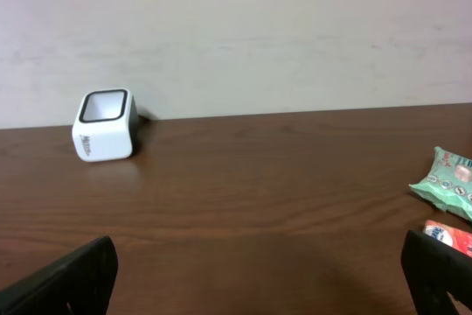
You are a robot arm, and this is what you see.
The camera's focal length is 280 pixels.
Could you tell me how far to the left or right the pale green packet is from the fingers?
Options: left by 0.245 m | right by 0.245 m
right by 0.245 m
Compute the distance along the gripper's forward axis from the finger tips to the pale green packet.
Options: 0.147 m | 0.225 m
0.225 m
